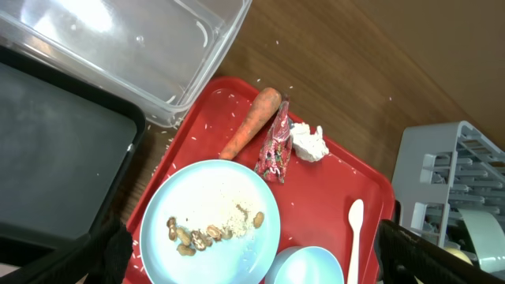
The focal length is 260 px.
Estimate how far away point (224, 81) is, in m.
0.37
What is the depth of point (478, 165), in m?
0.54
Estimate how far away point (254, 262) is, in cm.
35.8
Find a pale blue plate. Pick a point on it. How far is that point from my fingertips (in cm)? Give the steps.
Where the fingertips would meet: at (250, 233), depth ≈ 9.5 cm
Pale blue plate: at (235, 261), depth ≈ 34.9 cm
Forward = object depth − fingertip depth = 34.9 − 9.5 = 25.4 cm
Right of the fingertips ≈ -2.3 cm
Down from the fingertips ≈ 12.9 cm
Distance = √(forward² + right² + down²) = √(25.4² + (-2.3)² + 12.9²) = 28.6 cm
